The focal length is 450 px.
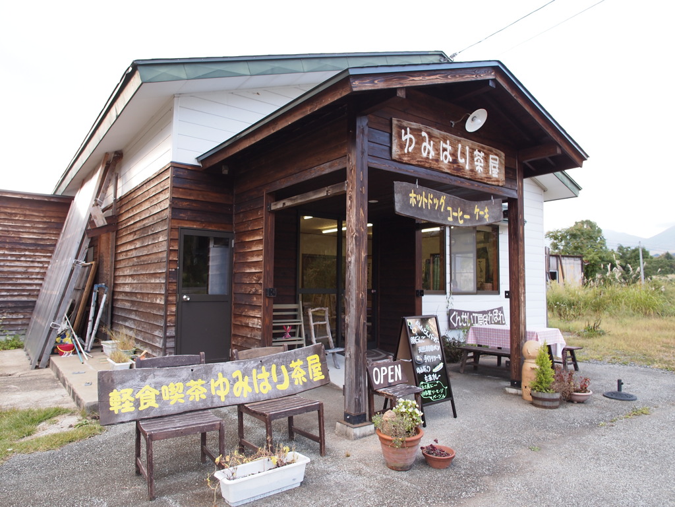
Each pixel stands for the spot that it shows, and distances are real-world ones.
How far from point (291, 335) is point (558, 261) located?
13.8 metres

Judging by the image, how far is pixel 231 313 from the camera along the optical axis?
651 cm

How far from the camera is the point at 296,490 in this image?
297 centimetres

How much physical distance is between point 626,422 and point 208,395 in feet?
13.6

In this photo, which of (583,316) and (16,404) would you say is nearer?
(16,404)

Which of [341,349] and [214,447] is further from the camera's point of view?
[341,349]

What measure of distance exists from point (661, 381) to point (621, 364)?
1398 mm

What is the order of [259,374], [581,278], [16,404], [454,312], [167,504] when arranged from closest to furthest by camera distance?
[167,504] < [259,374] < [16,404] < [454,312] < [581,278]

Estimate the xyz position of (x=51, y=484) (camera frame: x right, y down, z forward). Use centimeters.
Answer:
(-197, 159, 308)

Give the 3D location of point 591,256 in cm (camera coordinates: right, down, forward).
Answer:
(1672, 20, 2936)

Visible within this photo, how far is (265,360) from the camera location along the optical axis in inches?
144

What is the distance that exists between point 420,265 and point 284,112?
4.35 metres

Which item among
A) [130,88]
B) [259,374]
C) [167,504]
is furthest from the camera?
[130,88]

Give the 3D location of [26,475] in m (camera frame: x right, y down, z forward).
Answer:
(-2.24, 1.60, 3.22)

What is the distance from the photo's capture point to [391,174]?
5.52 metres

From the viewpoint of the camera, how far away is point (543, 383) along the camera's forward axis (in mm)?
5008

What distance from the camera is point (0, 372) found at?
665 cm

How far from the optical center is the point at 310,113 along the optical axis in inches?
167

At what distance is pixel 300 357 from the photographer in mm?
3846

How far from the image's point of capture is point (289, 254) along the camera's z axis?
763 centimetres

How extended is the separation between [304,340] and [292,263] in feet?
4.38

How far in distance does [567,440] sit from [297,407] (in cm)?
246

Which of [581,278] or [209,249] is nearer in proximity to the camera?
[209,249]
